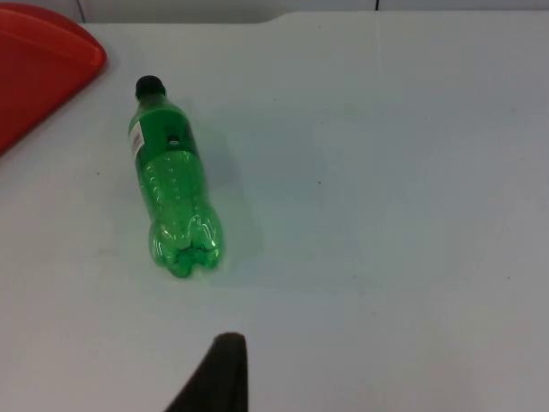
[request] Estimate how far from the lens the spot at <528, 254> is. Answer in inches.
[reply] 18 in
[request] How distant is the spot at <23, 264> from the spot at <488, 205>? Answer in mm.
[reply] 417 mm
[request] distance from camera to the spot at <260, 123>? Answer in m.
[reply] 0.59 m
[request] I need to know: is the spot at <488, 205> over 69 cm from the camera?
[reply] No
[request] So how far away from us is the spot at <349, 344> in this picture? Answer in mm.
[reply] 418 mm
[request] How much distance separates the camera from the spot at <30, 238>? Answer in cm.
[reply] 50 cm
